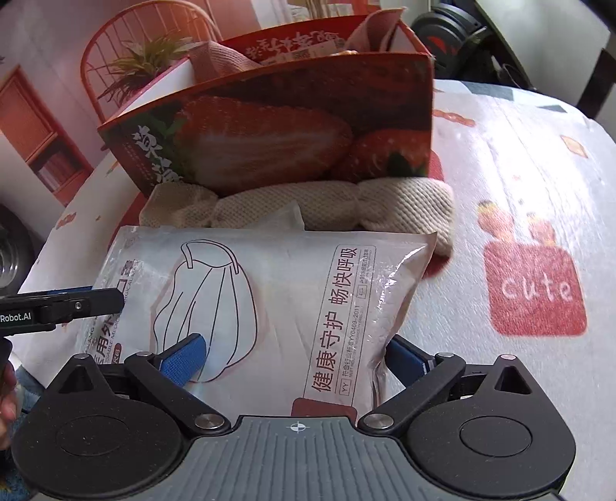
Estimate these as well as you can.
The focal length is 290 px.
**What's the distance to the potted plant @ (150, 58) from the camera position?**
The depth is 0.55 m.

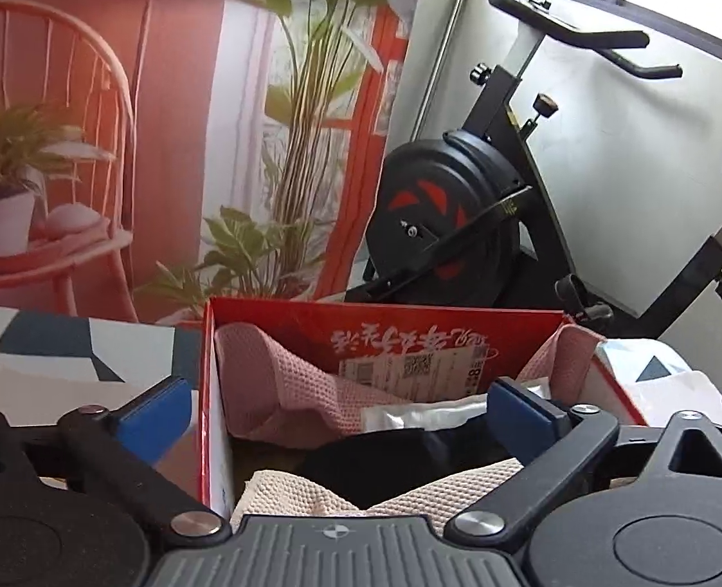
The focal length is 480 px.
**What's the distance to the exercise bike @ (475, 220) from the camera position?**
The depth is 1.06 m.

